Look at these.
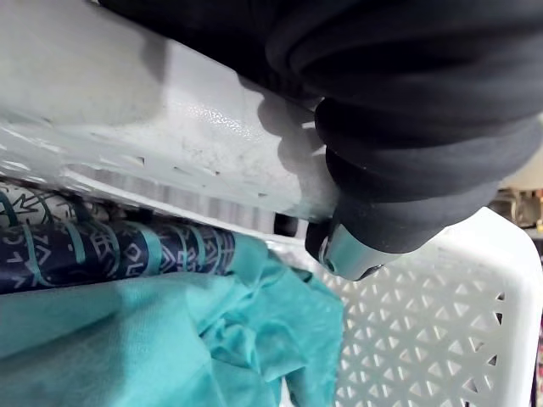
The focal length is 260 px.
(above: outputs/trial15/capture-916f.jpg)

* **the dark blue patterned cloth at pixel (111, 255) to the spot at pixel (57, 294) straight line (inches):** 1
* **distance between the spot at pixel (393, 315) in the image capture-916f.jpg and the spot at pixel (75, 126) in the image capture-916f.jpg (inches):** 8
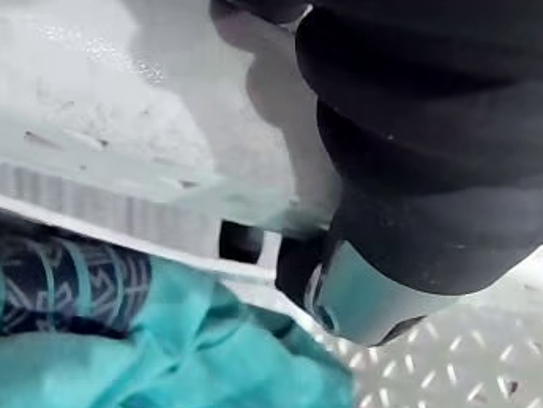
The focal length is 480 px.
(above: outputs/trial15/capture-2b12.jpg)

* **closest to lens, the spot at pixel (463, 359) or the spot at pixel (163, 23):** spot at pixel (163, 23)
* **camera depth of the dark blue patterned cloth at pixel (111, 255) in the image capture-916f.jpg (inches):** 4
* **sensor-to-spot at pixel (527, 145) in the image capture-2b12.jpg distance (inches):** 2
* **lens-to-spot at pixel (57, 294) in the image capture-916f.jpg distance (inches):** 3
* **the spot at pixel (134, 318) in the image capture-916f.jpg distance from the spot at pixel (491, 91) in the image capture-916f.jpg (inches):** 4
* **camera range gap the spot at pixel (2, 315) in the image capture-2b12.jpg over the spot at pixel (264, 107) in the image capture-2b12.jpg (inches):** 1
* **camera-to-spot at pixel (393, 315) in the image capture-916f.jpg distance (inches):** 7
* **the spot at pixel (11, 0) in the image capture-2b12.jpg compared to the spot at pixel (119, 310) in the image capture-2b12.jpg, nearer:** spot at pixel (11, 0) in the image capture-2b12.jpg
